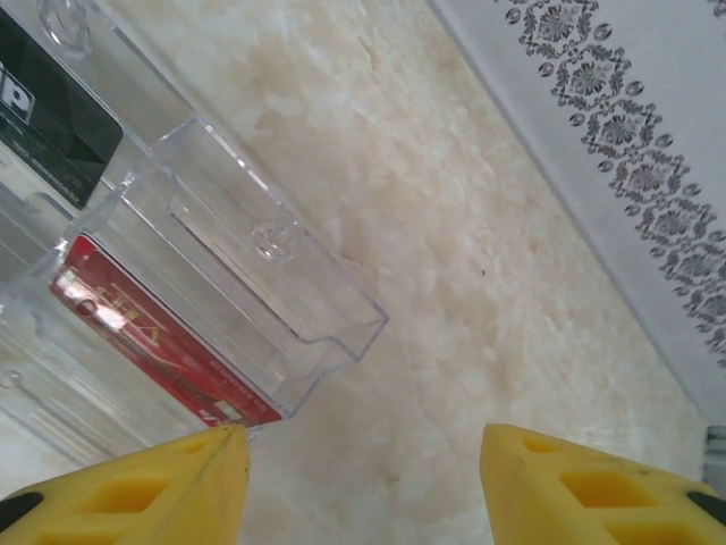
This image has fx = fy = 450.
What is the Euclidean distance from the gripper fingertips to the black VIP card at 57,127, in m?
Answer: 0.134 m
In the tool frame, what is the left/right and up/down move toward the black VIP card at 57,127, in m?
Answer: left: 0.096 m; up: 0.054 m
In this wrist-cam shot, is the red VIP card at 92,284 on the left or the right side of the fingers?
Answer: left
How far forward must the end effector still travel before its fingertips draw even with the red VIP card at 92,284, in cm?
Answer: 6.5 cm
